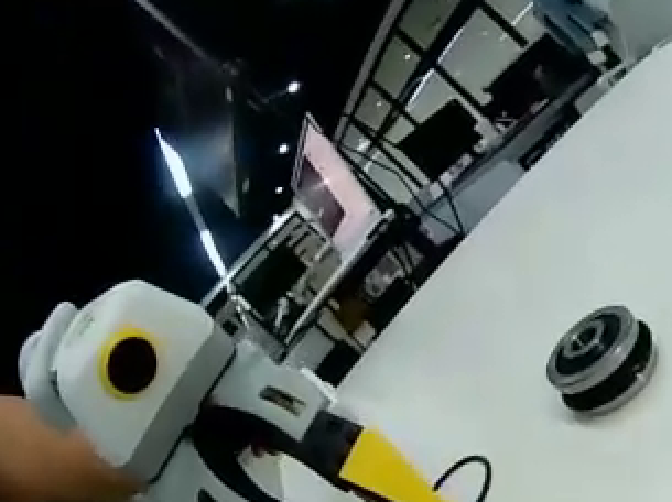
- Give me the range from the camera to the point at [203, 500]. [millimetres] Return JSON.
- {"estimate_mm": 166}
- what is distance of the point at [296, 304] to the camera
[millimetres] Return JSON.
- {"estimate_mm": 3982}
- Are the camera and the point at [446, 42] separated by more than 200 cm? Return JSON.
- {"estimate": true}
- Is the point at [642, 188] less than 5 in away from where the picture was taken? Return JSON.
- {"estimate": false}
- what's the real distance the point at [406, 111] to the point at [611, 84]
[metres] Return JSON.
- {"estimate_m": 2.705}
